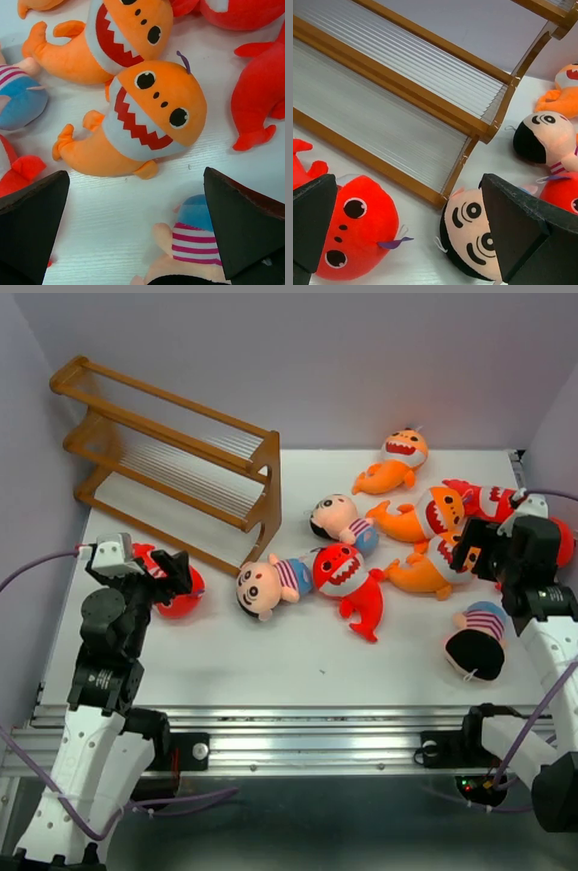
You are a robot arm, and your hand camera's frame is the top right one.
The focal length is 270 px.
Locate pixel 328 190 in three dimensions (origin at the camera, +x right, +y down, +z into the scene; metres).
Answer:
(-0.056, 0.025, 0.134)

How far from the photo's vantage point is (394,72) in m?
0.341

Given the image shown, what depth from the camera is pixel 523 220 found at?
0.093 metres

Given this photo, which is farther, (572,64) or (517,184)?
(572,64)

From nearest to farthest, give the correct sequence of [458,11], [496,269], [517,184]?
[496,269] < [517,184] < [458,11]

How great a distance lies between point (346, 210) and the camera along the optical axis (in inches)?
10.60

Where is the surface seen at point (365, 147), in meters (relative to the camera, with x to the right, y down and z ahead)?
(-0.118, 0.009, 0.438)

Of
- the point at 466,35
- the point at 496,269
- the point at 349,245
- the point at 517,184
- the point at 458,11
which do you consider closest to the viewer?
the point at 349,245

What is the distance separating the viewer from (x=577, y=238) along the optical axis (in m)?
0.063

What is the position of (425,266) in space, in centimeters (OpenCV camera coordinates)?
(-1.4, 17.1, 36.1)

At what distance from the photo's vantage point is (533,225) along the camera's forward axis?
0.085 m

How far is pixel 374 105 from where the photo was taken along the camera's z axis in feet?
1.641

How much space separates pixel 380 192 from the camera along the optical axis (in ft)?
0.993

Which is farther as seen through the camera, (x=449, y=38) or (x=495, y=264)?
(x=449, y=38)

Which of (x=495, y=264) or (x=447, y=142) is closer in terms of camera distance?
(x=495, y=264)

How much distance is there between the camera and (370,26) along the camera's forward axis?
0.416 m

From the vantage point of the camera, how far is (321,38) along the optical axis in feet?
1.114

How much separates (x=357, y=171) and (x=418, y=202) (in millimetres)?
107

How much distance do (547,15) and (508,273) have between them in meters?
0.241

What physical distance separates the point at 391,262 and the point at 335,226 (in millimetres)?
123

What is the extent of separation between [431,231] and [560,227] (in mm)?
341

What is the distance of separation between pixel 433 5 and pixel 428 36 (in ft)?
0.702

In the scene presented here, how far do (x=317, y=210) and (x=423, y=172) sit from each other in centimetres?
33.2
